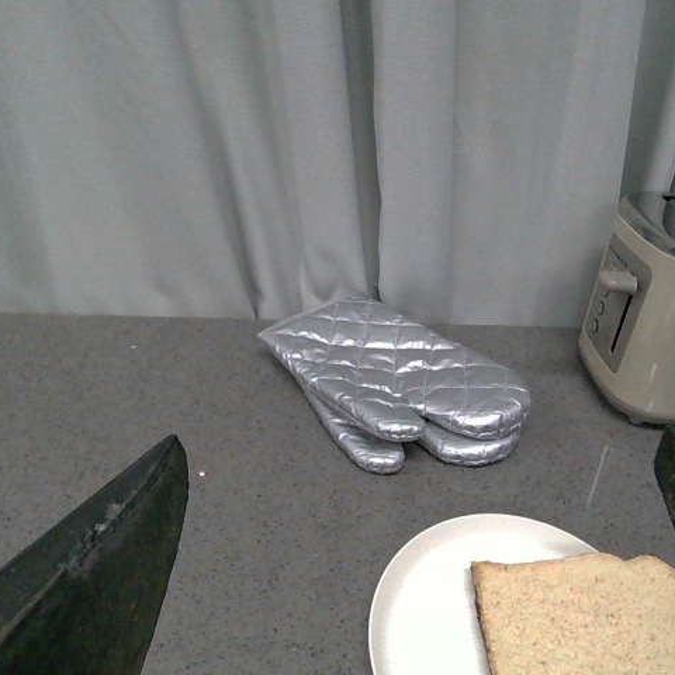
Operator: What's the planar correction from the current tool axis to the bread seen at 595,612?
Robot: 13.9cm right, 25.9cm down
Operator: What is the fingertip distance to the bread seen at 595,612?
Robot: 32.7cm
